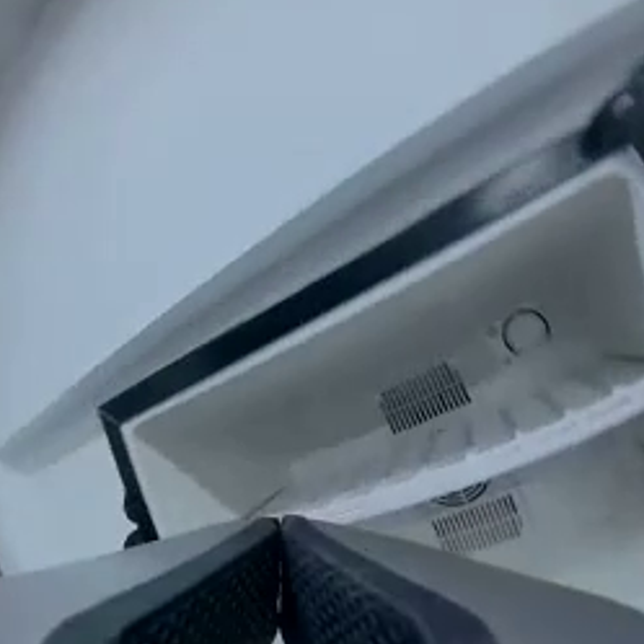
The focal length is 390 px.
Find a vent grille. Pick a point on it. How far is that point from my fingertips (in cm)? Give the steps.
Where the fingertips would meet: at (259, 519), depth ~ 10.7 cm
Vent grille: at (428, 397), depth ~ 37.2 cm
Ahead = object depth - fingertip depth = 37.2 - 10.7 = 26.5 cm
Right of the fingertips ~ 15.0 cm
Down from the fingertips ~ 0.8 cm
Straight-line distance = sqrt(ahead**2 + right**2 + down**2) = sqrt(26.5**2 + 15.0**2 + 0.8**2) = 30.5 cm
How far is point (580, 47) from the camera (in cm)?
47.2
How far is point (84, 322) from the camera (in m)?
1.04
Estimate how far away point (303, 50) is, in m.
0.68
